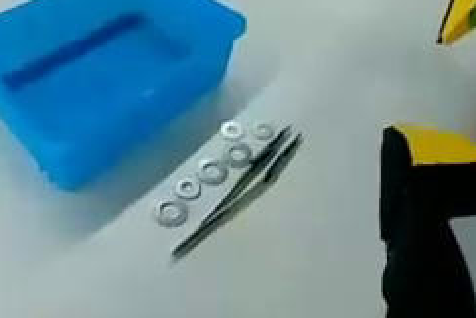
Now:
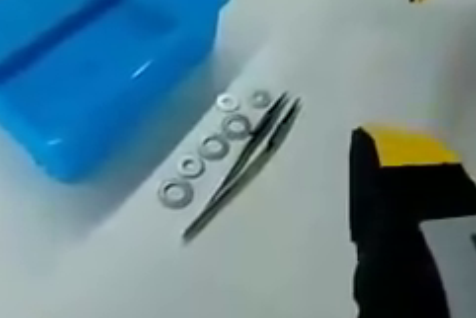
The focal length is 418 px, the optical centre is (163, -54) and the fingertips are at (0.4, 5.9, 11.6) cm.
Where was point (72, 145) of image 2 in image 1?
[77, 155]
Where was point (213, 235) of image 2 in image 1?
[203, 255]
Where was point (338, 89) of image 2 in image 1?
[343, 128]
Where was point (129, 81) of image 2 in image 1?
[139, 101]
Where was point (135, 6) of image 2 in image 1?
[153, 30]
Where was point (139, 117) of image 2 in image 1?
[145, 136]
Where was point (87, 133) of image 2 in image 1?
[93, 145]
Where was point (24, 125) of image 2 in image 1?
[33, 131]
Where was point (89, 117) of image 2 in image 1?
[98, 131]
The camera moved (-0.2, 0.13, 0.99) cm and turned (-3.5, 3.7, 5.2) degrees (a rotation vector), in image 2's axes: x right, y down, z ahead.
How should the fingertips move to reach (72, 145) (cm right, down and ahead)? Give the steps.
In image 1: (77, 155)
Lens distortion: too large to triangulate
Estimated depth: about 18.6 cm
Right of the camera: about -4.5 cm
Down from the camera: about 9.8 cm
Offset = (right, down, depth) - fingertips = (-4.5, 9.8, 18.6) - (0.4, 5.9, 11.6) = (-4.9, 3.9, 7.0) cm
Between the fingers? no
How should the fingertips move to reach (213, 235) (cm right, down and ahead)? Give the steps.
In image 1: (203, 255)
Lens distortion: too large to triangulate
Estimated depth: about 17.6 cm
Right of the camera: about 2.6 cm
Down from the camera: about 14.8 cm
Offset = (right, down, depth) - fingertips = (2.6, 14.8, 17.6) - (0.4, 5.9, 11.6) = (2.2, 8.9, 6.0) cm
Between the fingers? no
